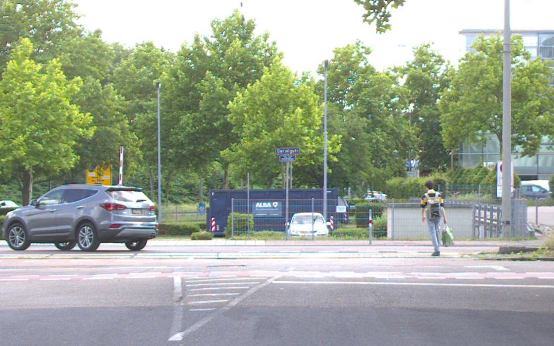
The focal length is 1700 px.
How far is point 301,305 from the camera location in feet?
71.5

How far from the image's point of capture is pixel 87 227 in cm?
4385

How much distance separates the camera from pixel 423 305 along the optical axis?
72.1 ft

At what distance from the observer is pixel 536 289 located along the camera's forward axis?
26.4m

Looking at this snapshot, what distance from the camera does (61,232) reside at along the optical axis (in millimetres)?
44546

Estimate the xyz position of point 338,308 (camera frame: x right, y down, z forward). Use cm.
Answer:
(76, 167, 2107)

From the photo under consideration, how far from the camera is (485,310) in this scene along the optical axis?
2145cm

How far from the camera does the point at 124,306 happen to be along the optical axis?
70.1ft

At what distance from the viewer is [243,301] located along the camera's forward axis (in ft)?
73.8

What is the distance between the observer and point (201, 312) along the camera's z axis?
20302 millimetres
